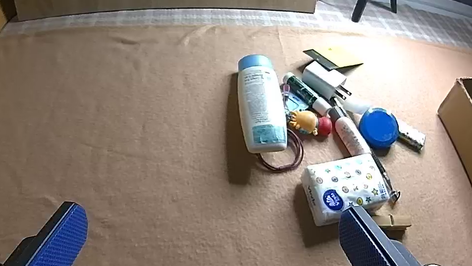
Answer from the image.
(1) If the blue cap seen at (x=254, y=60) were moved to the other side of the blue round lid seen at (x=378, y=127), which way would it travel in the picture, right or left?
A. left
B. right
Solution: B. right
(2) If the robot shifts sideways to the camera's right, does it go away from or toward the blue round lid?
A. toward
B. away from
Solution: A. toward
